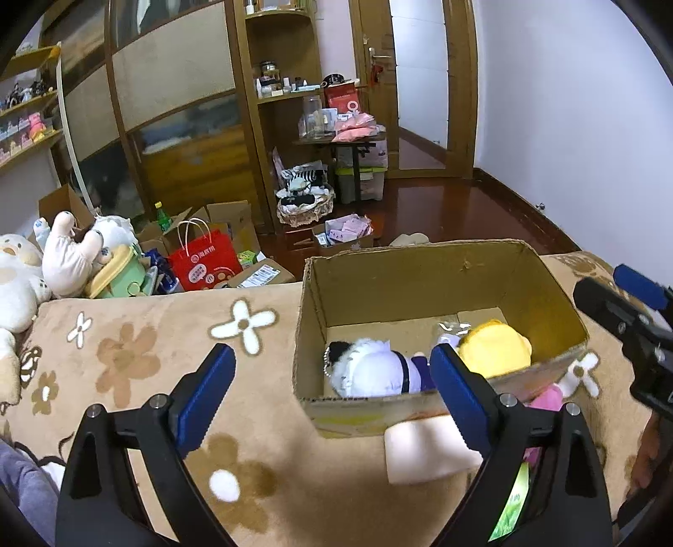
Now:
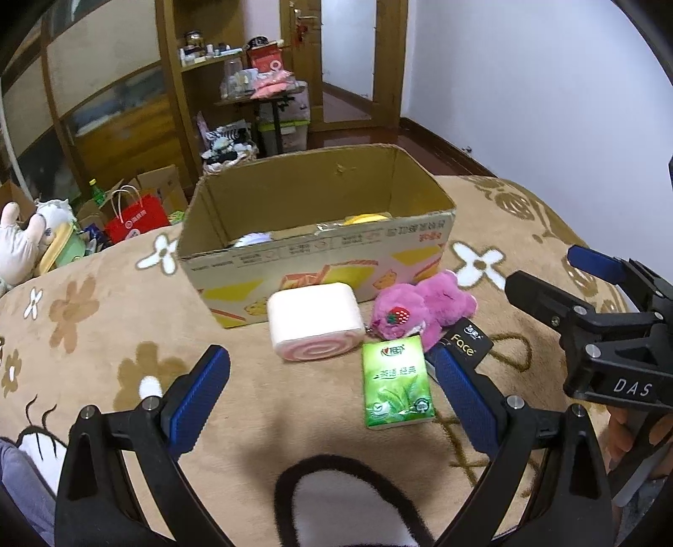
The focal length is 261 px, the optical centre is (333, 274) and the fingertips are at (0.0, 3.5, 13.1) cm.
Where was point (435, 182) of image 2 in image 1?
[565, 295]
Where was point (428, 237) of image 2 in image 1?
[559, 368]
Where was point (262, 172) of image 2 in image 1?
[376, 261]
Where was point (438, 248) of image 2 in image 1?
[560, 373]
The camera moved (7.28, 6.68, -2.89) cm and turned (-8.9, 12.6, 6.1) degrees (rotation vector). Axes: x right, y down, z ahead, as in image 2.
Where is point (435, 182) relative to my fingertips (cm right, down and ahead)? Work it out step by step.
In image 1: (565, 295)
Lens distortion: too large to triangulate
Depth ≈ 23.2 cm
Right of the camera ≈ 10.2 cm
Down from the camera ≈ -9.2 cm
From the fingertips = (right, down, depth) − fingertips = (10.2, -9.2, 23.2) − (0.0, 3.5, 13.1) = (10.2, -12.7, 10.1) cm
Would the fingertips close on that exact spot? no
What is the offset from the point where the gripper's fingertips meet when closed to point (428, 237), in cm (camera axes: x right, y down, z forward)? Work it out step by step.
In image 1: (559, 368)
Lens distortion: too large to triangulate
Depth ≈ 22.1 cm
Right of the camera ≈ 8.6 cm
Down from the camera ≈ -3.3 cm
From the fingertips = (right, down, depth) − fingertips = (8.6, -3.3, 22.1) − (0.0, 3.5, 13.1) = (8.6, -6.8, 9.0) cm
Would the fingertips close on that exact spot? no
